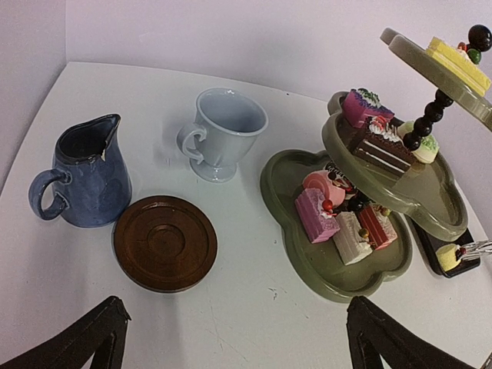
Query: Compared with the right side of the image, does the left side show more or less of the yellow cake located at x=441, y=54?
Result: less
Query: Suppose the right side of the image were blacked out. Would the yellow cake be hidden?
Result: yes
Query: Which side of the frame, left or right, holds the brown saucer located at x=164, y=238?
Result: left
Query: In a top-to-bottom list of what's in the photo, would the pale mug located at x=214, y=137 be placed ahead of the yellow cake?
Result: no
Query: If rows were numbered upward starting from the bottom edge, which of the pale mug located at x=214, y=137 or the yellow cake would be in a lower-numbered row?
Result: the pale mug
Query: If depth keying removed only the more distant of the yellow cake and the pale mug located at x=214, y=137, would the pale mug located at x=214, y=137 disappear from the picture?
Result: yes
